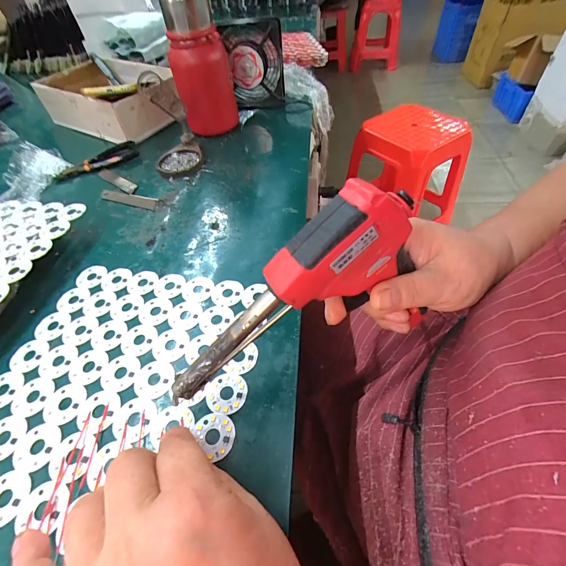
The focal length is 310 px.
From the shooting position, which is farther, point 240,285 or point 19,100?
point 19,100

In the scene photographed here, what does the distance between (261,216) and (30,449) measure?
295 millimetres

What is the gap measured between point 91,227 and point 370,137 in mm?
1005

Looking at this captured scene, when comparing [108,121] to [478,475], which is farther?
[108,121]

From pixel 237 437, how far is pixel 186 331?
10.3cm

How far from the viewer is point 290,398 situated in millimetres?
223

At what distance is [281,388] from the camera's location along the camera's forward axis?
0.229 meters

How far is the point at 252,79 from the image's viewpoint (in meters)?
0.554

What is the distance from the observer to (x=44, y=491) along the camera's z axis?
20.0cm

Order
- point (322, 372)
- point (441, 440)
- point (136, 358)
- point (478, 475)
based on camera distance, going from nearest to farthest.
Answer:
point (478, 475) < point (441, 440) < point (136, 358) < point (322, 372)

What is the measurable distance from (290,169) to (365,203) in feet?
0.951

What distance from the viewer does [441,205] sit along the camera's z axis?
1.301 m

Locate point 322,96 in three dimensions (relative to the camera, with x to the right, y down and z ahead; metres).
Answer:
(0.073, -0.342, 0.561)

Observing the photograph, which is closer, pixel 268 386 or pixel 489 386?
pixel 489 386

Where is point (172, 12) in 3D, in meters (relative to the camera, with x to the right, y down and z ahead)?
(-0.146, -0.357, 0.404)

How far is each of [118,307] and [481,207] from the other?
1.657m

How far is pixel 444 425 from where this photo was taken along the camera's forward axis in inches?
8.59

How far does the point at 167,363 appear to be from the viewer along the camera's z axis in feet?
0.828

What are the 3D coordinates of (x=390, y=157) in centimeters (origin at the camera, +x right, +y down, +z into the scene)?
(38.3, -44.7, 108.6)

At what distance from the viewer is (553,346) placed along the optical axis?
15.2cm

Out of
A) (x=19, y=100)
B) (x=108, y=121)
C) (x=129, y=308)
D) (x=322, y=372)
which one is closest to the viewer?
(x=129, y=308)

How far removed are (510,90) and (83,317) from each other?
246.6 centimetres

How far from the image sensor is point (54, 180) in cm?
46.3
